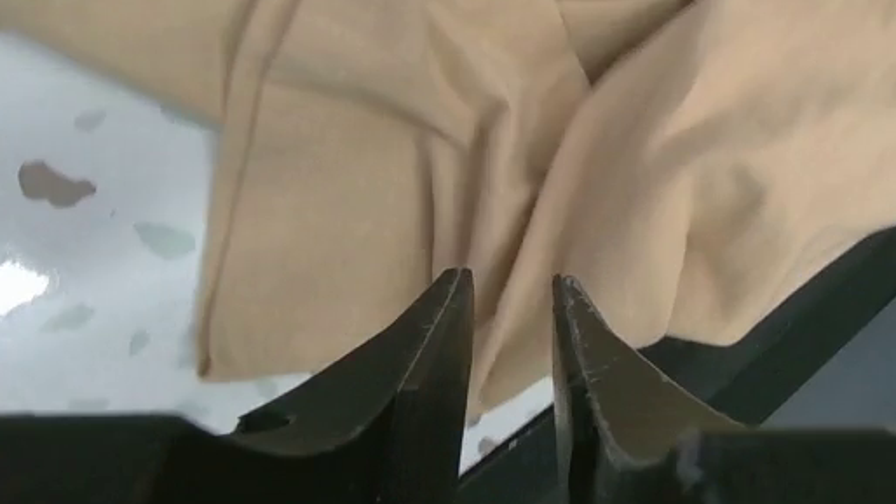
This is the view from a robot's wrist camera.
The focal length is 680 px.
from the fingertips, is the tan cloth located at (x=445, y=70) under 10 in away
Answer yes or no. Yes.
